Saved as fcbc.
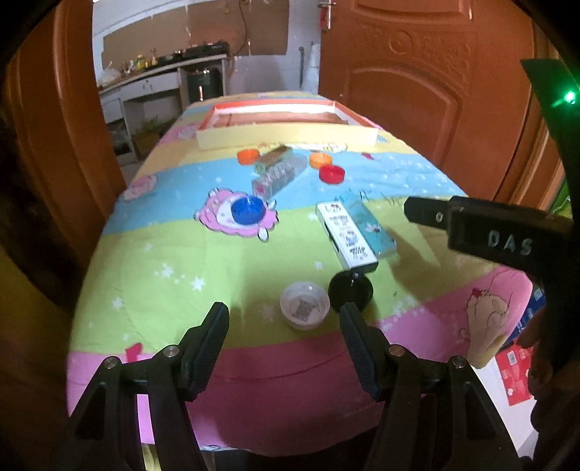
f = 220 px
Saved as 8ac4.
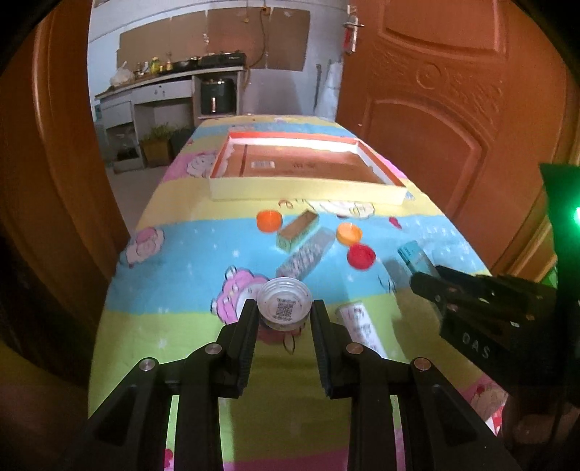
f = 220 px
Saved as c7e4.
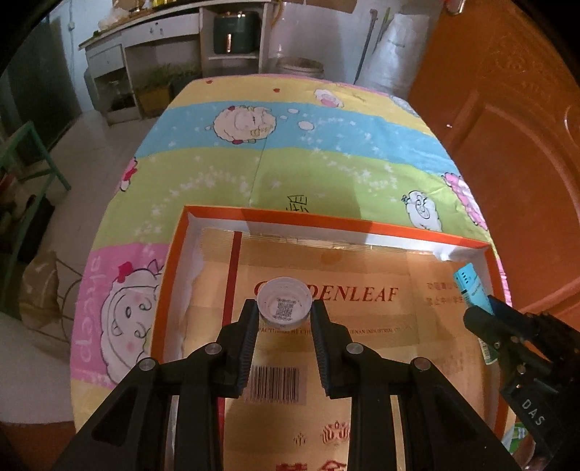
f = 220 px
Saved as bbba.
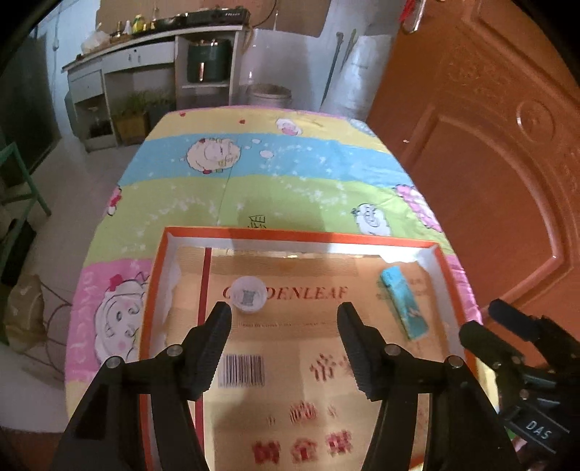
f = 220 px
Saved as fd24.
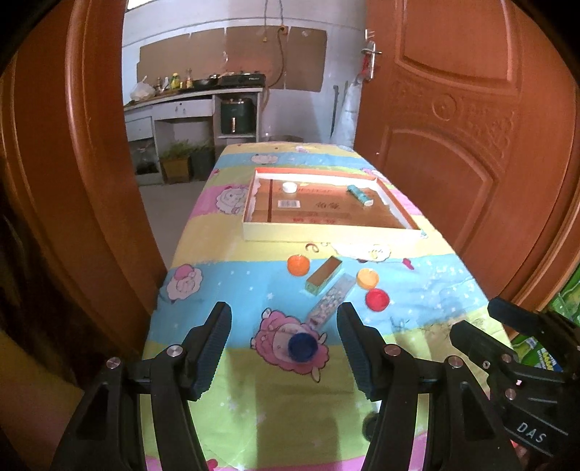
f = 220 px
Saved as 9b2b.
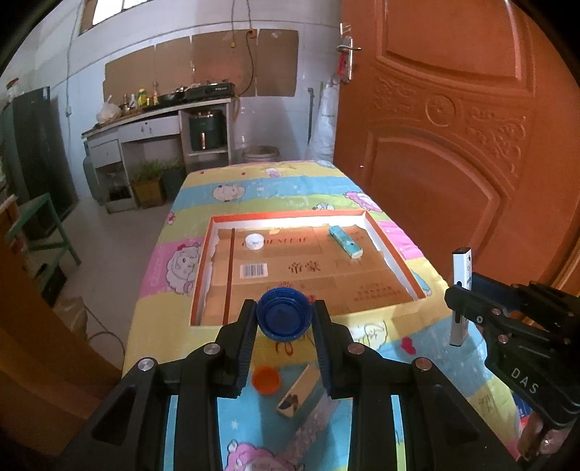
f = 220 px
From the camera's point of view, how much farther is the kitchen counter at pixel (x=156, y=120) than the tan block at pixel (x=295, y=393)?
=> Something like 92.8 cm.
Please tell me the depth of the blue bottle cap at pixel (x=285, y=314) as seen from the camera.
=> I'd say 11.5 cm.
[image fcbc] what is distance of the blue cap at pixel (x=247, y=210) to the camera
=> About 19.8 cm from the camera.
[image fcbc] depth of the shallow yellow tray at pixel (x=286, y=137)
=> The depth is 32.0 cm.
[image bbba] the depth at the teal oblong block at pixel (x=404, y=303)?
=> Maybe 19.8 cm.
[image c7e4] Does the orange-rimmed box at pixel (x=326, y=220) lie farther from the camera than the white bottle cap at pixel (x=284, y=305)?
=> Yes
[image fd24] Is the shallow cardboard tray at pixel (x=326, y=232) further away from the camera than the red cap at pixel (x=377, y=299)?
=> Yes
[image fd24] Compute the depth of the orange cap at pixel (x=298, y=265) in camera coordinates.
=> That's 29.3 cm.
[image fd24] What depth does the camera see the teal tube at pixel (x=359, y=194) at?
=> It's about 46.2 cm away.
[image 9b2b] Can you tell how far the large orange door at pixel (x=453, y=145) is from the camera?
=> Somewhere near 40.6 cm.
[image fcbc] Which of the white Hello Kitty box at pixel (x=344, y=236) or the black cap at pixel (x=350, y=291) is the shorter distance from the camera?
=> The black cap sits closer.
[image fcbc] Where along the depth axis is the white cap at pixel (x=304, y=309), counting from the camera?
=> Roughly 13.8 cm.
